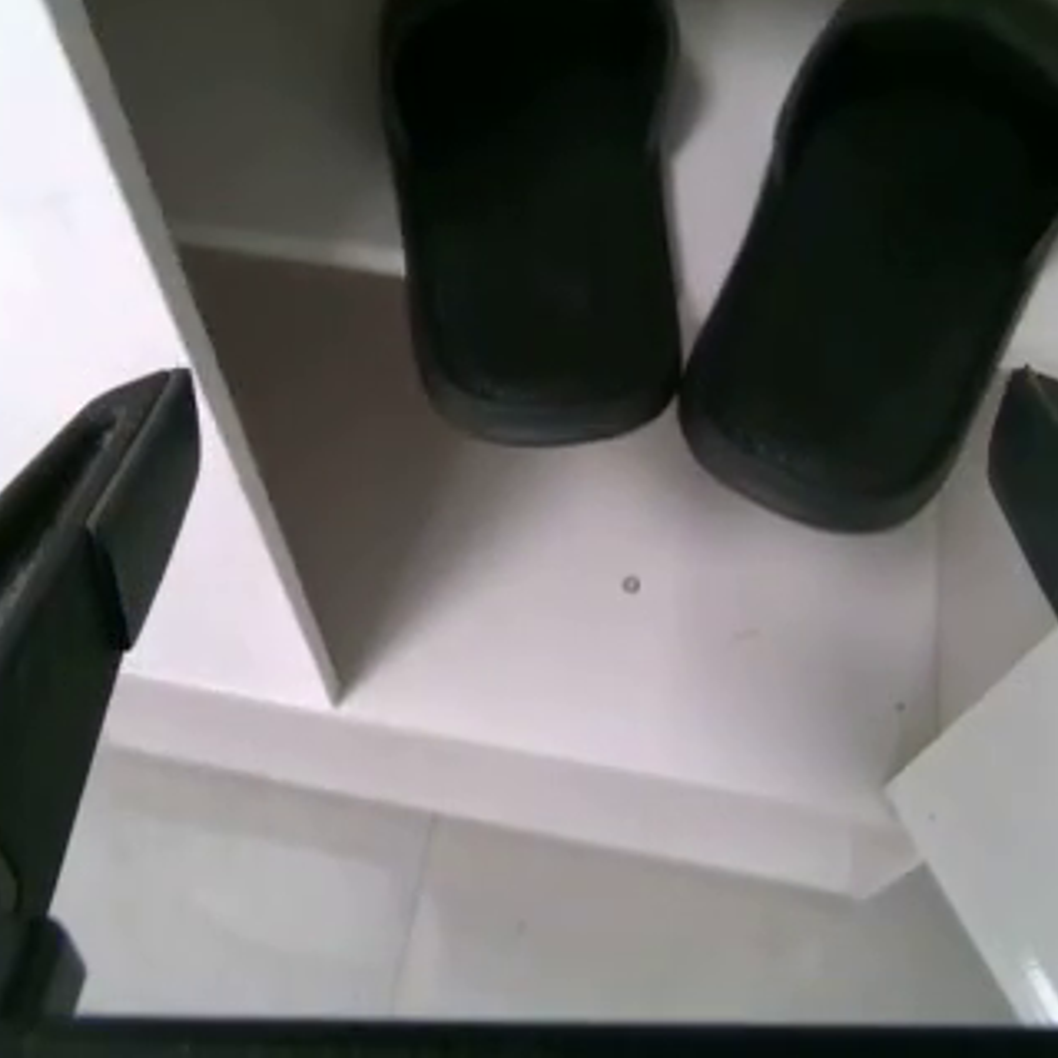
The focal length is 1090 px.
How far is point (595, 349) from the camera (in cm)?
27.0
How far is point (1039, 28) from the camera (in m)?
0.281
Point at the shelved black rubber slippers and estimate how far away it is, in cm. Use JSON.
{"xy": [535, 180], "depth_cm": 29.6}
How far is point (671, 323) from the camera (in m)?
0.277
